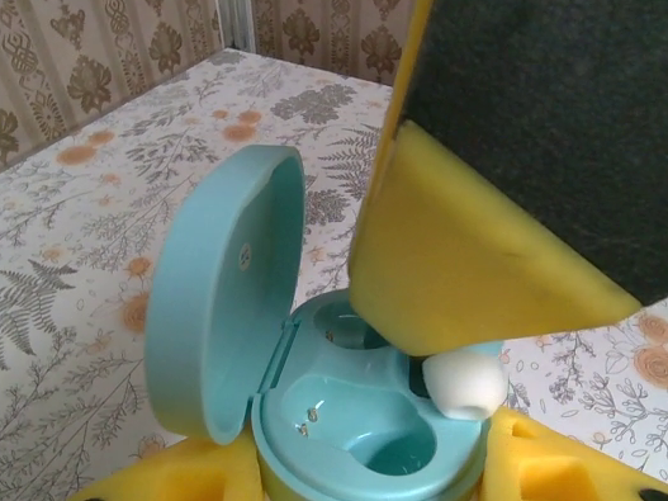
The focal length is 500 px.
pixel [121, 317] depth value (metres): 0.40
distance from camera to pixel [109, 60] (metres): 0.66
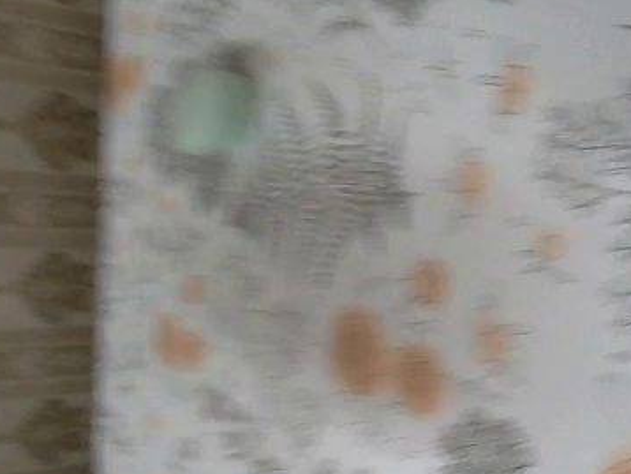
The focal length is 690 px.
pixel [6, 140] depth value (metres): 0.62
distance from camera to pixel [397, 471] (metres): 0.28
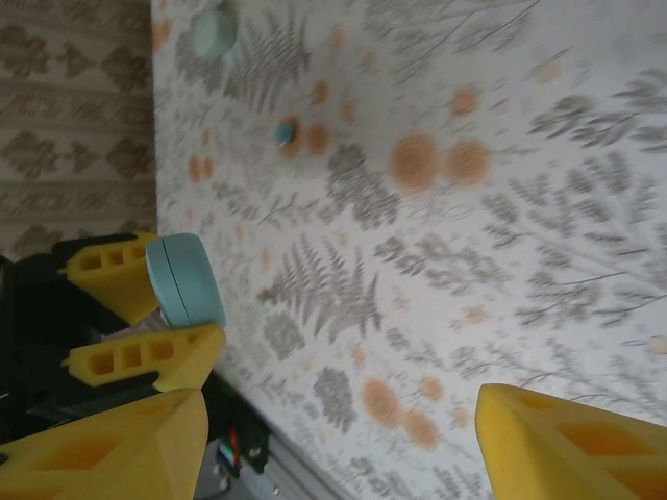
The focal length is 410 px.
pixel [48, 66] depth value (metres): 0.59
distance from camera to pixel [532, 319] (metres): 0.24
